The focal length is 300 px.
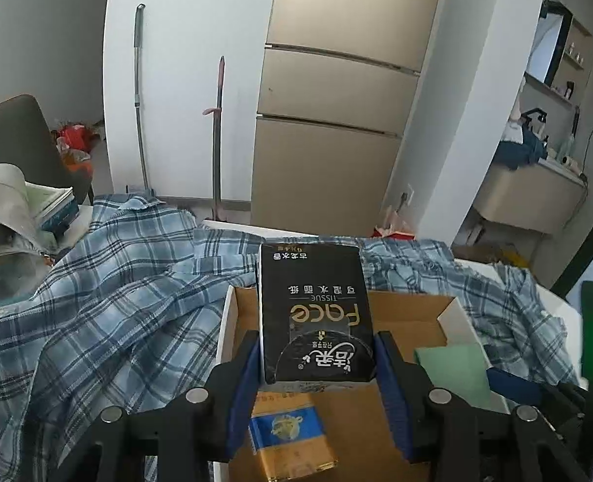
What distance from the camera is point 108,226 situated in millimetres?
305

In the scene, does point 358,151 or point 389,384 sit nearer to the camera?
point 389,384

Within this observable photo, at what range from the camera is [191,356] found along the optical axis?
0.786 ft

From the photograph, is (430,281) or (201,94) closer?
(430,281)

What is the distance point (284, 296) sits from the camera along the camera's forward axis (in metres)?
0.121

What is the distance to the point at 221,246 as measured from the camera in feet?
1.172

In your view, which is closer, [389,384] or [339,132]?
[389,384]

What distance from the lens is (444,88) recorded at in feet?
3.644

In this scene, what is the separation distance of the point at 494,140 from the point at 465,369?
123.8 centimetres

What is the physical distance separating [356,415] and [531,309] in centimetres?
28.1

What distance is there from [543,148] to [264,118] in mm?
1265

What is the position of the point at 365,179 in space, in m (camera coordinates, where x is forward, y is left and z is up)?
(1.102, -0.256, 0.236)

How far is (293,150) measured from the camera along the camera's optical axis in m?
1.029

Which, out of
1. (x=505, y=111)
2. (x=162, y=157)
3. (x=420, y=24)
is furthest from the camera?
(x=162, y=157)

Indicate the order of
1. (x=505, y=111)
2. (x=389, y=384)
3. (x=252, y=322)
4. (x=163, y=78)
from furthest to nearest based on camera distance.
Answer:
(x=163, y=78)
(x=505, y=111)
(x=252, y=322)
(x=389, y=384)

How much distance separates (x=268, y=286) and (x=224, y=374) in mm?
45

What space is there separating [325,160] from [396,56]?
454 mm

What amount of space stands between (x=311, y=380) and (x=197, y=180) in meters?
1.690

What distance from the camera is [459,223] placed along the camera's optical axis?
132.4cm

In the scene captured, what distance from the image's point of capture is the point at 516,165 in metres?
1.065

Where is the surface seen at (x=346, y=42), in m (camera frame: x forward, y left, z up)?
(0.796, -0.144, 0.634)

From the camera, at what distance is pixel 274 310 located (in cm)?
11.7

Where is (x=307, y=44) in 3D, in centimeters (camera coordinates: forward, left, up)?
(80.2, -2.3, 62.1)
